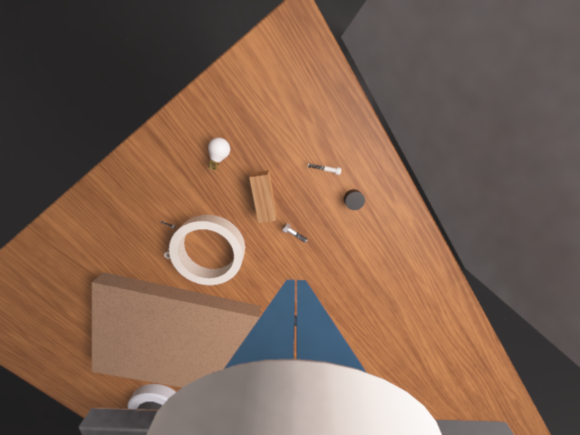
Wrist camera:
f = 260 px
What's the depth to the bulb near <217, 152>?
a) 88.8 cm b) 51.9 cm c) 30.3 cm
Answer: c)
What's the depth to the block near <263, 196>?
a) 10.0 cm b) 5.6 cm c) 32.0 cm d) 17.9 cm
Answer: c)
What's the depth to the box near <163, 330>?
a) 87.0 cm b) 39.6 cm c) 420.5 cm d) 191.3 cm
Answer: b)
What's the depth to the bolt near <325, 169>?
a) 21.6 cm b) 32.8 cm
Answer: b)
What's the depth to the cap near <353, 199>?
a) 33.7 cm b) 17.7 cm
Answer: a)
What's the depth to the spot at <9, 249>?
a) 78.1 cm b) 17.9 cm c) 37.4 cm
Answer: c)
